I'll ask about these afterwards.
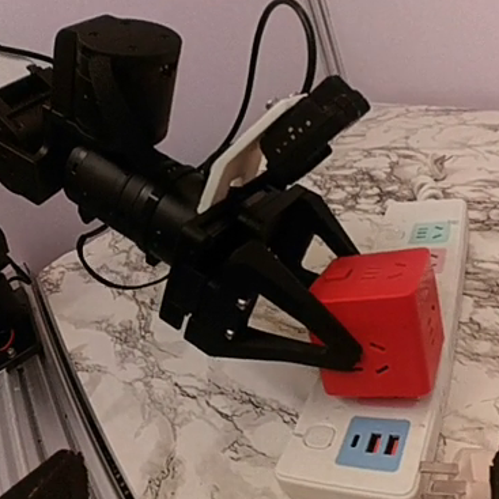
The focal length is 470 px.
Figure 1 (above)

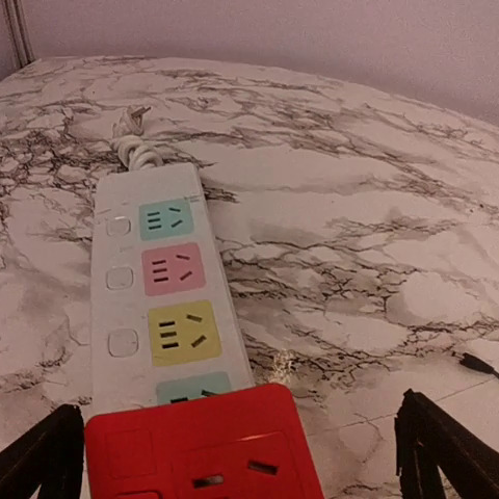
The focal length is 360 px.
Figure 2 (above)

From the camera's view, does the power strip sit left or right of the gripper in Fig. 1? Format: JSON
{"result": "right"}

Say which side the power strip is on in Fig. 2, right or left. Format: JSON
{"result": "left"}

